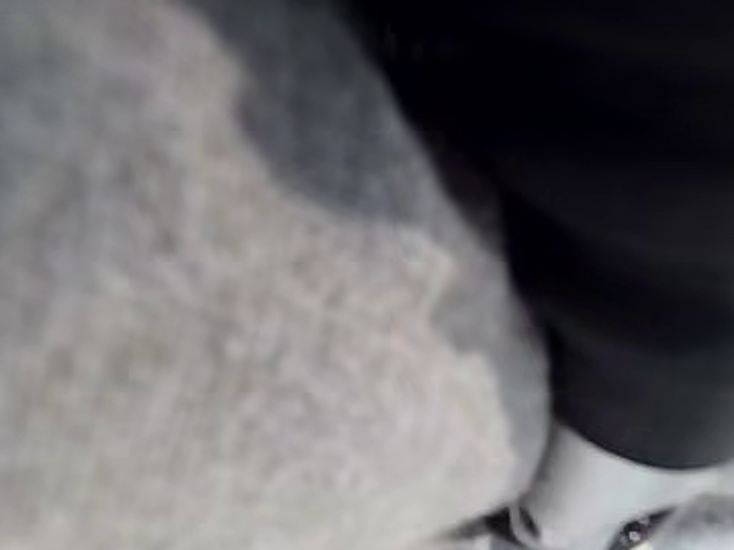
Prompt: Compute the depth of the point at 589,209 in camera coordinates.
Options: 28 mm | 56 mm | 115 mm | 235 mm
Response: 56 mm

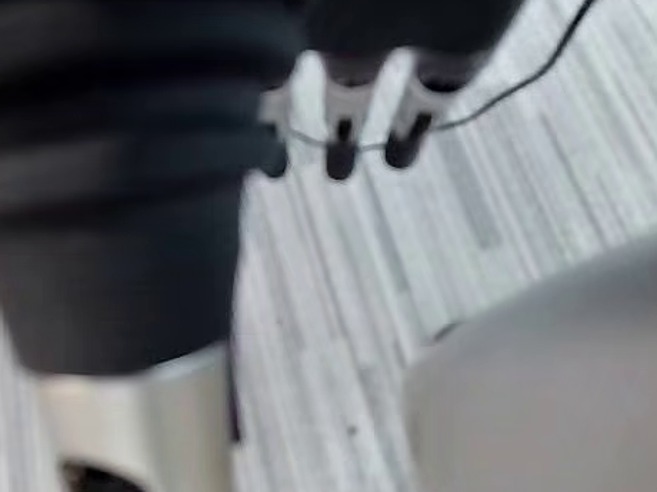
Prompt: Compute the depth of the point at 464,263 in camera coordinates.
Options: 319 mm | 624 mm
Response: 624 mm

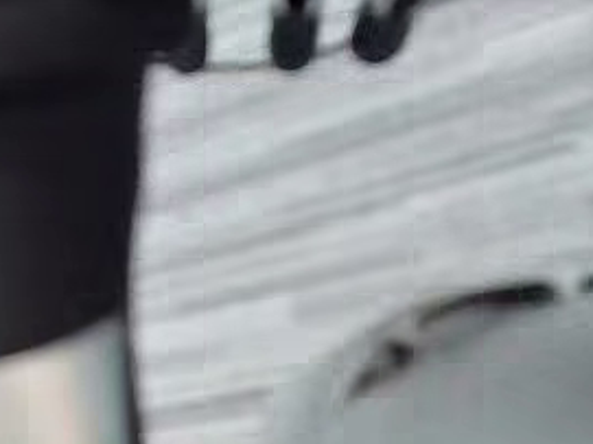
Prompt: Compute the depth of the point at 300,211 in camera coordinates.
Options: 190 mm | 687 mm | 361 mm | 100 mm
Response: 687 mm

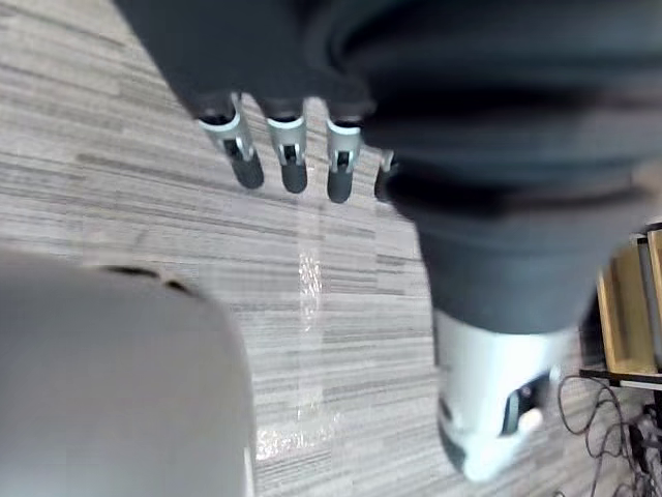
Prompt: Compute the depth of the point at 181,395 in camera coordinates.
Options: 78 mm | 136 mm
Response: 136 mm

